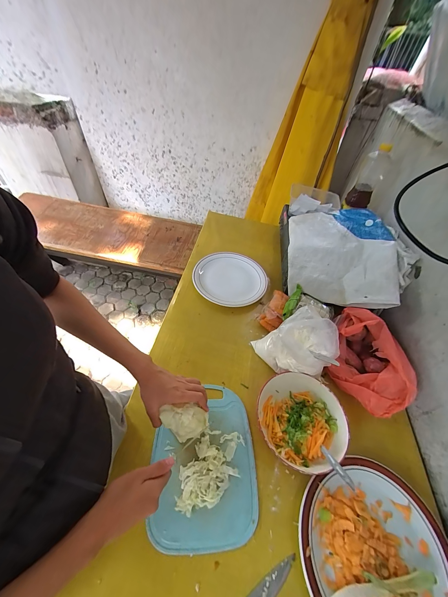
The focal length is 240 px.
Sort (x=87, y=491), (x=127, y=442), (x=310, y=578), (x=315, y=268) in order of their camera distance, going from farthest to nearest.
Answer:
1. (x=315, y=268)
2. (x=127, y=442)
3. (x=310, y=578)
4. (x=87, y=491)

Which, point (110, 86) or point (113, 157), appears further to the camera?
point (113, 157)

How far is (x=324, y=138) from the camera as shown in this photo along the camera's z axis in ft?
2.826

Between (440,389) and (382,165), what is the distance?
0.629 metres

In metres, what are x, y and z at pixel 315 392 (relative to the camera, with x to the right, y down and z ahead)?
(0.194, 0.199, 0.500)

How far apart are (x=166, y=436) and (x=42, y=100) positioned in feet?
5.271

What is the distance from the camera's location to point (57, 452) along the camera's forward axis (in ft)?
0.852

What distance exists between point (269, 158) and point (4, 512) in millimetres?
1333

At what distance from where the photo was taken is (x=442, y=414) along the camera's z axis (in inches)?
18.14

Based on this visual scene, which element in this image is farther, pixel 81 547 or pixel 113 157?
pixel 113 157

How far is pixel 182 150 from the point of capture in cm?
120.1

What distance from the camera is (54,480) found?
10.32 inches

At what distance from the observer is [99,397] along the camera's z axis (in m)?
0.381

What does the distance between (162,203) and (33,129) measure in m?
0.675

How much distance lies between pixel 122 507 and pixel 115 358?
7.88 inches

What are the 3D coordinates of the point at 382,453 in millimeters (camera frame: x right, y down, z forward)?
(325, 319, 483)

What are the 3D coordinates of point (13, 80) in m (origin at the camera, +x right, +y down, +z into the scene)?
(-0.988, -1.023, 1.103)

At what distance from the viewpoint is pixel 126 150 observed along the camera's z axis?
126.2 centimetres

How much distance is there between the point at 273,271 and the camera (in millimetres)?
792

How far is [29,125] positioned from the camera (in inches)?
45.18

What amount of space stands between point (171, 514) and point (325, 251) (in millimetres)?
665

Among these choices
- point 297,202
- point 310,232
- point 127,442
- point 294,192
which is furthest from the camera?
point 294,192
